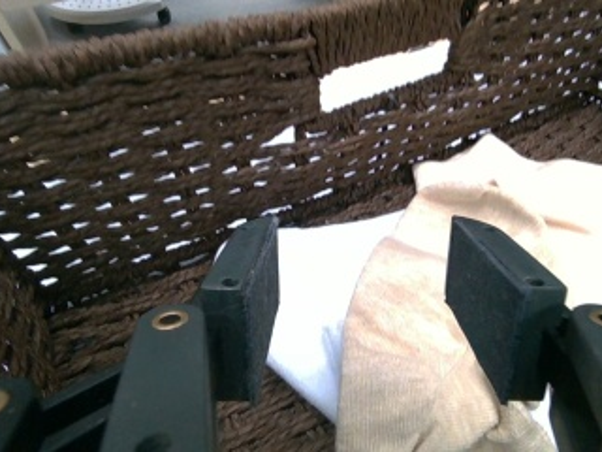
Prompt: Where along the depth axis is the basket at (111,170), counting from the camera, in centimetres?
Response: about 16.3 centimetres

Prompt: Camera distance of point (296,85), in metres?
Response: about 0.174 metres

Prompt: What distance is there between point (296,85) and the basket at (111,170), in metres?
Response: about 0.082 metres

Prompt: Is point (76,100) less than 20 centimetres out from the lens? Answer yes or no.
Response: yes

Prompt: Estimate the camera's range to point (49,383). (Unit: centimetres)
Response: about 16.0 centimetres

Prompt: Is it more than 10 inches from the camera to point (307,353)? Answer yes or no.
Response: no

